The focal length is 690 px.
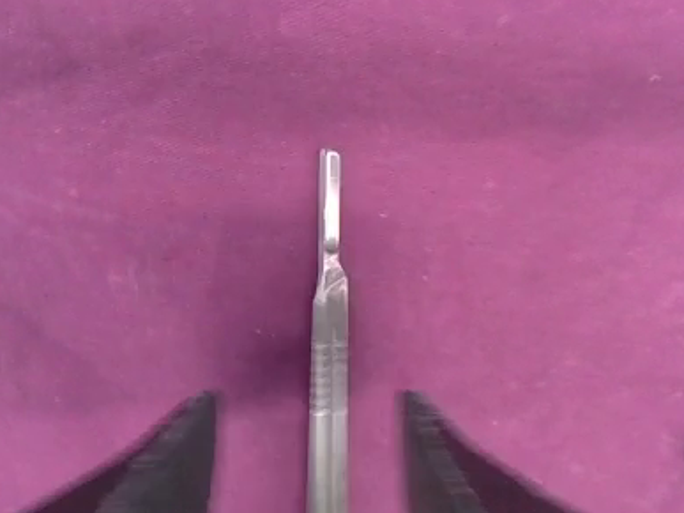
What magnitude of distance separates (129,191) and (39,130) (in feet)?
0.074

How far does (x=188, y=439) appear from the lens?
11.5cm

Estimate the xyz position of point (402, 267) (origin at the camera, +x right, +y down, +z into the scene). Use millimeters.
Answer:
(15, 3, 167)

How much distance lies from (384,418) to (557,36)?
102mm

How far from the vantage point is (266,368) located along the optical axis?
0.173m

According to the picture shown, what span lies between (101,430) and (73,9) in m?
0.101

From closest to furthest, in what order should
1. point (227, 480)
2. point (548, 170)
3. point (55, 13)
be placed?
1. point (55, 13)
2. point (548, 170)
3. point (227, 480)

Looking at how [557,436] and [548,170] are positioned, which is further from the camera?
[557,436]

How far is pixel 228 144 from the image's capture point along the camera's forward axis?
154mm

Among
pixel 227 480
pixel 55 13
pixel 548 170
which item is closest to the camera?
pixel 55 13

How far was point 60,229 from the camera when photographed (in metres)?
0.157

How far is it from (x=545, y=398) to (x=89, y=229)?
12.4 centimetres

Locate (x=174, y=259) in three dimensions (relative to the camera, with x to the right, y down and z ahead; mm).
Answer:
(-39, 1, 162)

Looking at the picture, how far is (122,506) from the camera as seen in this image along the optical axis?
0.086 metres

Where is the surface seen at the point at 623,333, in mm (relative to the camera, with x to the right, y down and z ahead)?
(74, 20, 179)

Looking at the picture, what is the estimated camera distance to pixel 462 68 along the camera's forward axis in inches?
5.99

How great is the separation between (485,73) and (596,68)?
0.083ft

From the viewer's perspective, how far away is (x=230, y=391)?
0.574 feet

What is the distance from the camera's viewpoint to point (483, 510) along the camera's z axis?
0.083m

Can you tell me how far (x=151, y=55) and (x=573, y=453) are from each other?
0.150 meters

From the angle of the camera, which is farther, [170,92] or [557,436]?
[557,436]

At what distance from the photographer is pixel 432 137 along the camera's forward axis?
15.7 cm

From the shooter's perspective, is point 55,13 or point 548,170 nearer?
point 55,13
